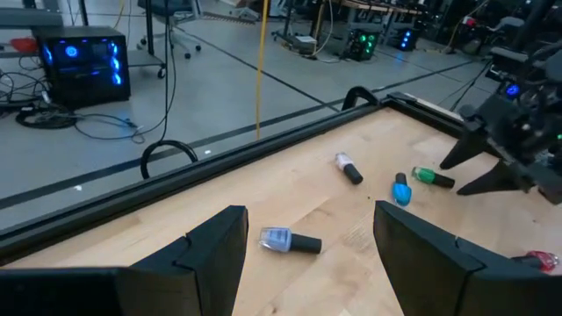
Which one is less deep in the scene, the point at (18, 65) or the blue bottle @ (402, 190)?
blue bottle @ (402, 190)

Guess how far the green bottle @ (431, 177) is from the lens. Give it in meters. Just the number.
0.44

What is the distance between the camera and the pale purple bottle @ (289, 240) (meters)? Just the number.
0.28

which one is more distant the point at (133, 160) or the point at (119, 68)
point at (119, 68)

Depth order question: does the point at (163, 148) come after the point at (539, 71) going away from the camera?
yes

